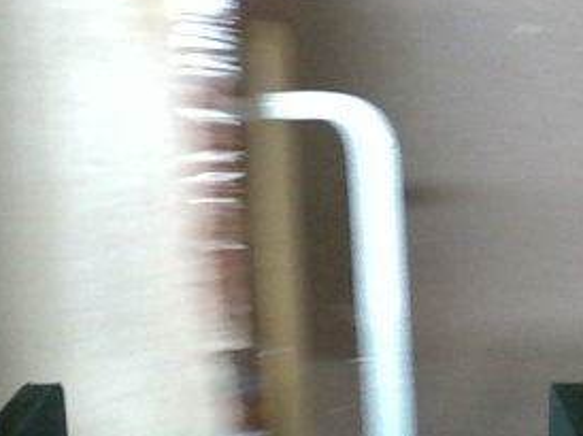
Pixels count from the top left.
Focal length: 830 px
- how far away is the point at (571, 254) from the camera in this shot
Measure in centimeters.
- ~35.4 cm
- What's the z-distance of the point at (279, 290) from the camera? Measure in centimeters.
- ~23.7 cm
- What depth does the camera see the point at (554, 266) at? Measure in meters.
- ~0.356 m
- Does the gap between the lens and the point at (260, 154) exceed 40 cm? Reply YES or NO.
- NO
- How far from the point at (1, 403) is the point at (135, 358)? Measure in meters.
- ~0.043 m
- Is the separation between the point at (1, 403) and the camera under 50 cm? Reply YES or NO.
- YES
